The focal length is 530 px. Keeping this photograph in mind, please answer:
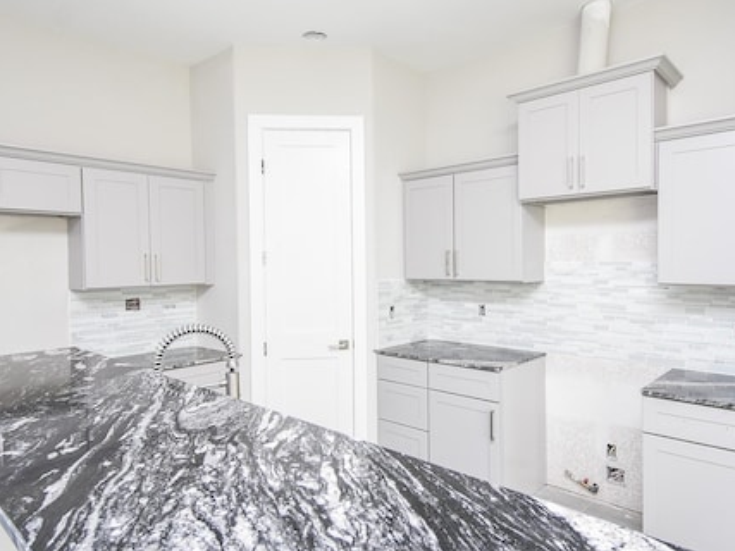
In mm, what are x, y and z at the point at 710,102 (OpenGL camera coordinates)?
(1860, 938, -2713)

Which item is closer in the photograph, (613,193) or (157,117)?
(613,193)

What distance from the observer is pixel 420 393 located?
3431 mm

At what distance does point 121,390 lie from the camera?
183 cm

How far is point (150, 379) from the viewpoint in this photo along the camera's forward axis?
1984 mm

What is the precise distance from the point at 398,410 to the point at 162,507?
2.70 meters

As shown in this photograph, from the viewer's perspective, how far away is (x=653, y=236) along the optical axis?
9.54 ft

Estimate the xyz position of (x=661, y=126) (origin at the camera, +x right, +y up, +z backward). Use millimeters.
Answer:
(1582, 799, -2705)

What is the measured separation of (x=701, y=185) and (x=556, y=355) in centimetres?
139

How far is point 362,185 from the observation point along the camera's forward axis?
366cm

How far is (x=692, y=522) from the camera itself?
2.30 meters

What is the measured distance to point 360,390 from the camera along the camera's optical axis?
3.67 meters

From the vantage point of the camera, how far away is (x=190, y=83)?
4.13 m

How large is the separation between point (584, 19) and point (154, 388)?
9.70 ft

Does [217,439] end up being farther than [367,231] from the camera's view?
No

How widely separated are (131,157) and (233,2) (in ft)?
4.52

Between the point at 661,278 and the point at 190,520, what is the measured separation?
2494 mm

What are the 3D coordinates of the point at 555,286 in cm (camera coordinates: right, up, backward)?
(124, -7, -337)

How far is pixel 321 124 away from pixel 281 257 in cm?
95

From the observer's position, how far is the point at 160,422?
1.48 metres

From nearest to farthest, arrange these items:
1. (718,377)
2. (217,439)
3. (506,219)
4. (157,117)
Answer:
1. (217,439)
2. (718,377)
3. (506,219)
4. (157,117)

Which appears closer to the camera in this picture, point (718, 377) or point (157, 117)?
point (718, 377)

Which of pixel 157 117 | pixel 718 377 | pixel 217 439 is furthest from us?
pixel 157 117
